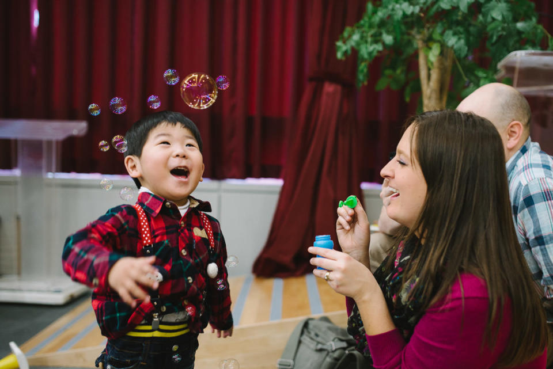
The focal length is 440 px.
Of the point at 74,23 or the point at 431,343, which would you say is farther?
the point at 74,23

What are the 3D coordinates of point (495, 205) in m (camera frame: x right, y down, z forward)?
(0.45, 0.04, 0.90)

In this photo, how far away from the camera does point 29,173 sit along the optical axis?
8.38ft

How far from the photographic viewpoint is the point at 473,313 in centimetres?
83

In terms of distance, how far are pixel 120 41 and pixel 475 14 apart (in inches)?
83.2

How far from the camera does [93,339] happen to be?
1935mm

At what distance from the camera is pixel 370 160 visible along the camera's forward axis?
294 centimetres

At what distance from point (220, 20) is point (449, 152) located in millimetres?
2304

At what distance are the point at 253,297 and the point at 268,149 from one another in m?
1.07

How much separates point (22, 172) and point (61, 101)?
1.92 ft

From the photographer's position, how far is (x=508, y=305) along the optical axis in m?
0.84

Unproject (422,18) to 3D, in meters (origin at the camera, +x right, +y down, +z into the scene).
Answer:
(0.67, -0.76, 2.03)

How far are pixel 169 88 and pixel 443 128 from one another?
2.27 metres

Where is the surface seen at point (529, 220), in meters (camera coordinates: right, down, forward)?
(0.74, 0.11, 1.29)

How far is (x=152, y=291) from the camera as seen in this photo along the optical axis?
91cm

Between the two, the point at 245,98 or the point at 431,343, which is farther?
the point at 245,98

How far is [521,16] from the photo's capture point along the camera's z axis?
77.5 inches

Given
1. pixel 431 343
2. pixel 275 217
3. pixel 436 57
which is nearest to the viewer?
pixel 431 343

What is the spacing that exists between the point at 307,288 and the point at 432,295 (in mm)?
1476

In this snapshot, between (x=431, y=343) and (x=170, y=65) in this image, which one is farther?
(x=170, y=65)

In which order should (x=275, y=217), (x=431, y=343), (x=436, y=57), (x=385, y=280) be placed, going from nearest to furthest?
(x=431, y=343) < (x=385, y=280) < (x=436, y=57) < (x=275, y=217)

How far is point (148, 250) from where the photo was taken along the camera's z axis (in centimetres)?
94

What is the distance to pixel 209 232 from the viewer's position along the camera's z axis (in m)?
1.05
